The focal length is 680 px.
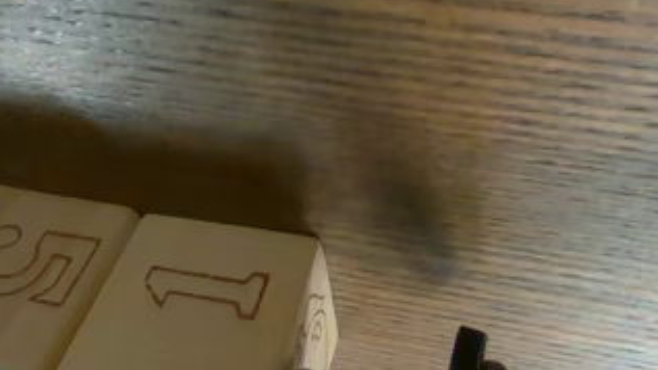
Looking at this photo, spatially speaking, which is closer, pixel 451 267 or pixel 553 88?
pixel 553 88

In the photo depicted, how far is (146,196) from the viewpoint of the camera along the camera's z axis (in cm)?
10.6

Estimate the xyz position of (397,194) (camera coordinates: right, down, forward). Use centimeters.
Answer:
(0.9, 0.1, 9.1)

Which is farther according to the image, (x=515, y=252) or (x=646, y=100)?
(x=515, y=252)

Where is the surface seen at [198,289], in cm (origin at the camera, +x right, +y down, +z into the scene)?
(-1.8, 1.5, 9.6)

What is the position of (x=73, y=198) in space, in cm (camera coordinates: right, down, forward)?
(-4.1, 0.2, 10.9)

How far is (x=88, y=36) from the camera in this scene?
0.275 feet

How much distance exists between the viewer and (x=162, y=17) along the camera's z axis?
0.08 metres

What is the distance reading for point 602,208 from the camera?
0.08m

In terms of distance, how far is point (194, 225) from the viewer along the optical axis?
103mm

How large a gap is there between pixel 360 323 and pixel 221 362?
35mm

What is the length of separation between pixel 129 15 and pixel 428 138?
3.8 cm

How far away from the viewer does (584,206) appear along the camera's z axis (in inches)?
3.28

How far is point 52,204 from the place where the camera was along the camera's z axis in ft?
0.36

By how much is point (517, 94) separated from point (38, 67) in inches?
2.46

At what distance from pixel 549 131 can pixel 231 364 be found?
0.05 meters

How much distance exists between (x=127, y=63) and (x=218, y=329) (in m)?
0.04

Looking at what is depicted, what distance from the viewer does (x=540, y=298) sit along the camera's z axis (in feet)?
0.33

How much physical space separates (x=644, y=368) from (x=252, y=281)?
0.210 ft

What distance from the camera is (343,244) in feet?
0.33

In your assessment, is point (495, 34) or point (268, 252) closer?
point (495, 34)
